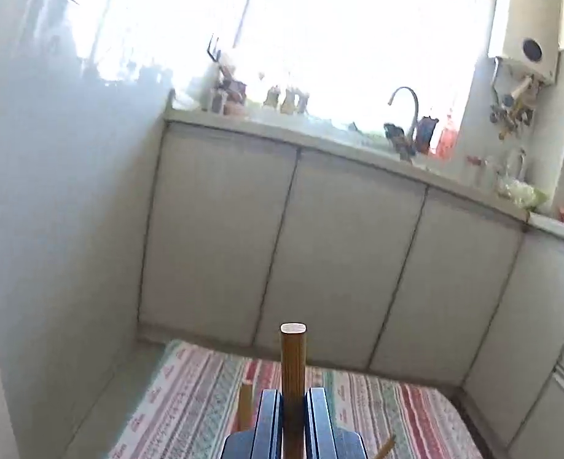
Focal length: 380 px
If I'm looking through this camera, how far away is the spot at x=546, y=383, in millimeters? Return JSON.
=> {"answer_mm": 801}
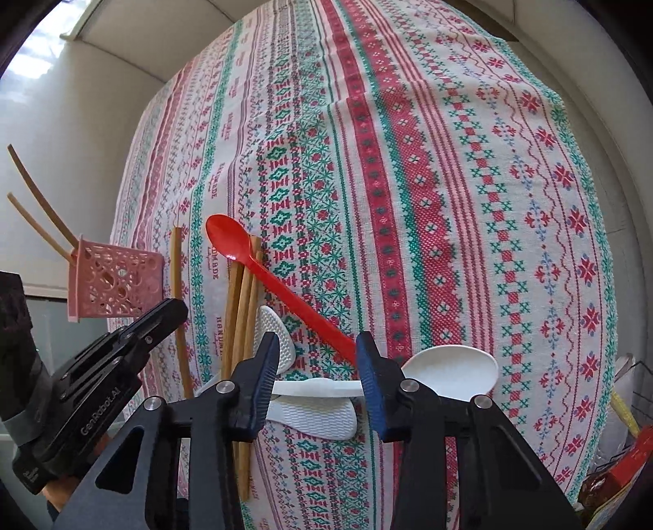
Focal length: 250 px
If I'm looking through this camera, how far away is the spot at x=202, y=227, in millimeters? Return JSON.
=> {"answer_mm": 202}
